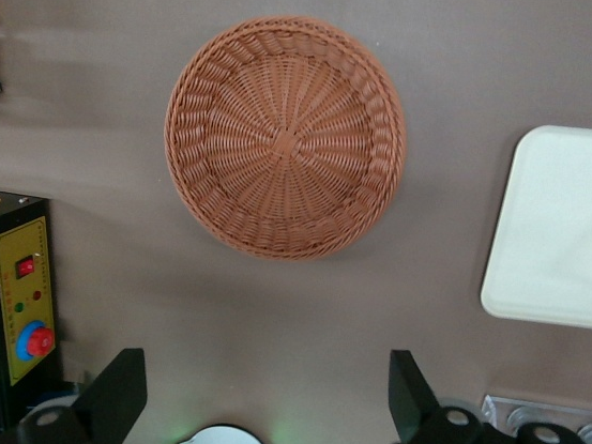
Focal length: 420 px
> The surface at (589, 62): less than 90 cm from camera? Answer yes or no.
yes
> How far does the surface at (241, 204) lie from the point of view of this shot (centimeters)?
Its depth is about 57.2 cm.
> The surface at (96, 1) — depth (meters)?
Around 0.527 m.
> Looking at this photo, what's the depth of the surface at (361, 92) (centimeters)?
Looks like 50.5 cm.
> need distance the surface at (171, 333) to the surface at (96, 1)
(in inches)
Close to 19.0 in.
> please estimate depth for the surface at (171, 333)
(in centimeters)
I'd say 66.8 cm.
